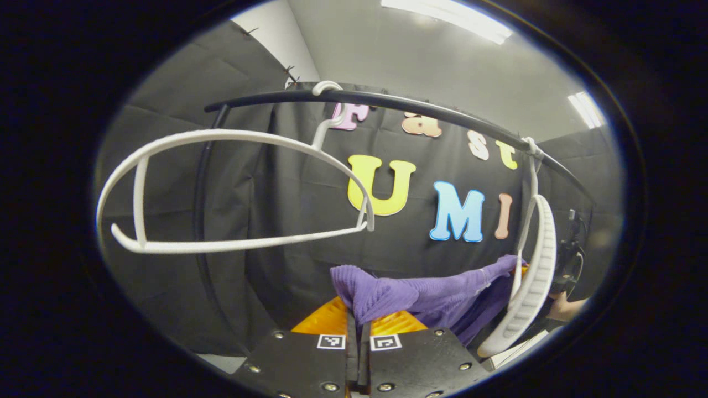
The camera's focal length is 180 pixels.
Euclidean distance point (245, 124) to the black rail @ (421, 108):
88 centimeters.
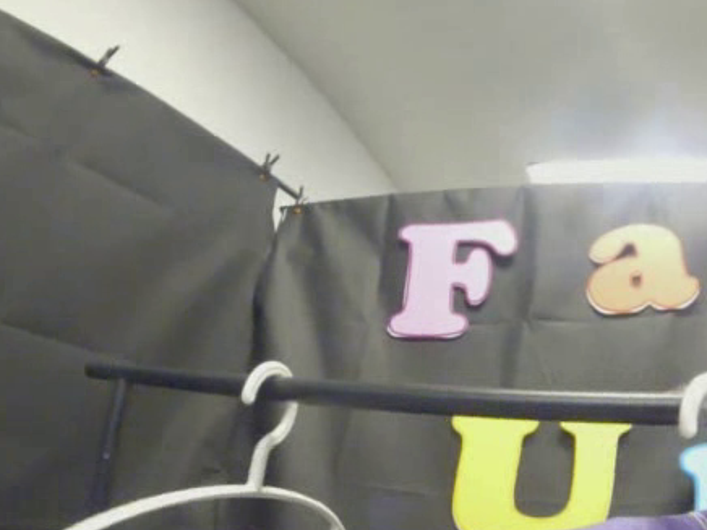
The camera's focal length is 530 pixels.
Euclidean distance point (672, 213) to the black rail @ (552, 399):
104 centimeters.
